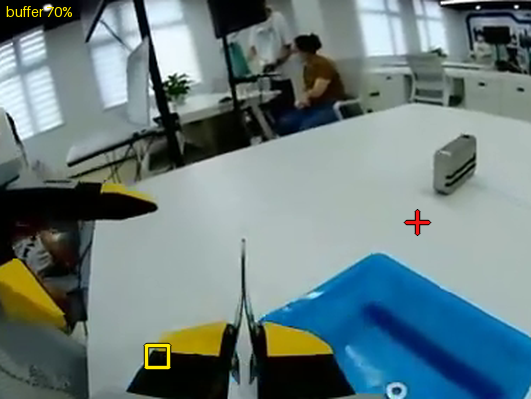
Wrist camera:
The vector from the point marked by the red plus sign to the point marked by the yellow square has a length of 0.358 m.
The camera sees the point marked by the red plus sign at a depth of 0.349 m.
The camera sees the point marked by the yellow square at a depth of 0.073 m.
